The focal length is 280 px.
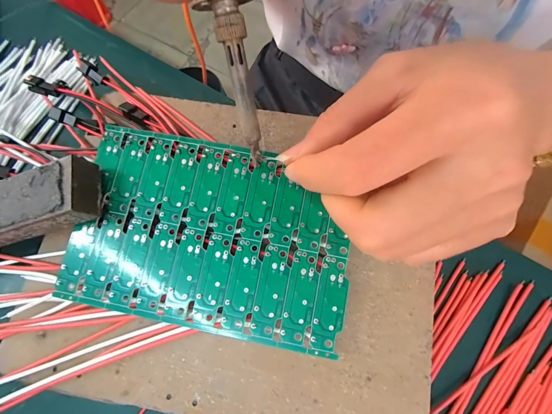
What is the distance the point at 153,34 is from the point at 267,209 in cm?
133.8

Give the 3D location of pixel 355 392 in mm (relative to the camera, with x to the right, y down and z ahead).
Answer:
(38, 87, 132)

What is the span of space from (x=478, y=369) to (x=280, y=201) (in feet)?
0.469

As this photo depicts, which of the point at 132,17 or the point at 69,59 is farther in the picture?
the point at 132,17

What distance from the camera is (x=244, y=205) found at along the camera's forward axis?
0.460ft

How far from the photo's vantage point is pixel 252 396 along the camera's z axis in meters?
0.134

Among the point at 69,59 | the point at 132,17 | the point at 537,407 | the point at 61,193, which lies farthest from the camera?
the point at 132,17

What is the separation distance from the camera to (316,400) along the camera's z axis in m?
0.132

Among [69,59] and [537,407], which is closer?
[537,407]

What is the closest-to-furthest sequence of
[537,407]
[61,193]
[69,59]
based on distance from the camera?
[61,193] → [537,407] → [69,59]

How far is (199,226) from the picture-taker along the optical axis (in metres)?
0.140

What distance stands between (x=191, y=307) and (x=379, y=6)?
0.222 metres

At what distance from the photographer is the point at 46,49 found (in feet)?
0.725

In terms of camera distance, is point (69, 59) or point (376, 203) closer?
point (376, 203)

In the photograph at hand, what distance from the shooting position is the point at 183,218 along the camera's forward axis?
0.141 metres

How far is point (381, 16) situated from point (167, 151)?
17.1 centimetres

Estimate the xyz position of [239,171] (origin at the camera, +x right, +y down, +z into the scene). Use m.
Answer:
(-0.018, -0.018, 0.143)

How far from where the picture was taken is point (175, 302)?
0.134 metres

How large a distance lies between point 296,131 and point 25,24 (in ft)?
0.808

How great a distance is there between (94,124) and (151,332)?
123 mm

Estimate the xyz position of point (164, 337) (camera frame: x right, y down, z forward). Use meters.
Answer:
(-0.056, 0.065, 0.140)

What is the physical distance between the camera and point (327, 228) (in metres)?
0.137

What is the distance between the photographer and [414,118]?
84 mm
